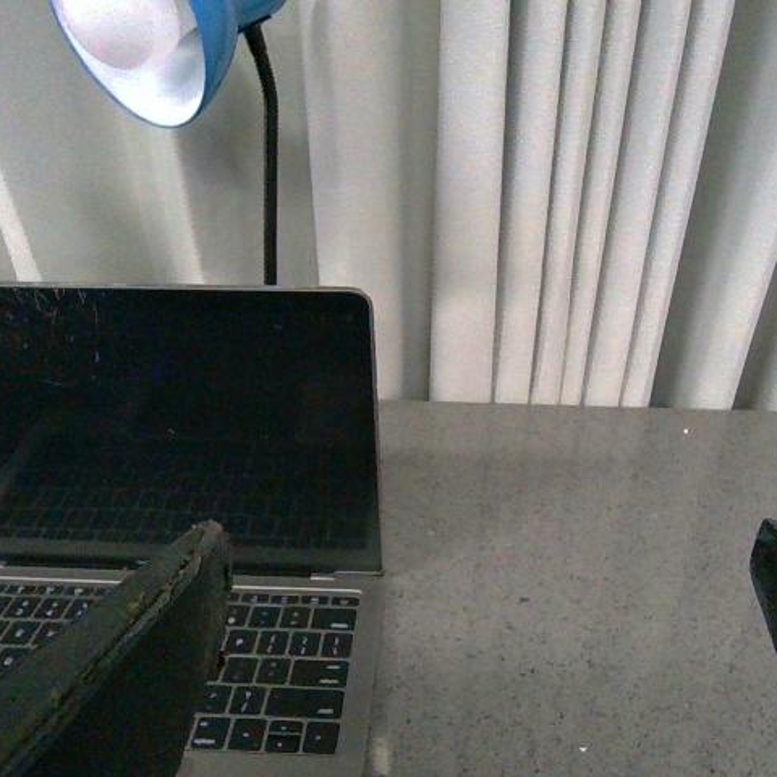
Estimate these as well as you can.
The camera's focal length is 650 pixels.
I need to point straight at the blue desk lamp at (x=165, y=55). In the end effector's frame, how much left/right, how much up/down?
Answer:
15.1 cm left and 5.6 cm up
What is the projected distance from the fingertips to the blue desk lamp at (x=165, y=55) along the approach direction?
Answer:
31.9 cm
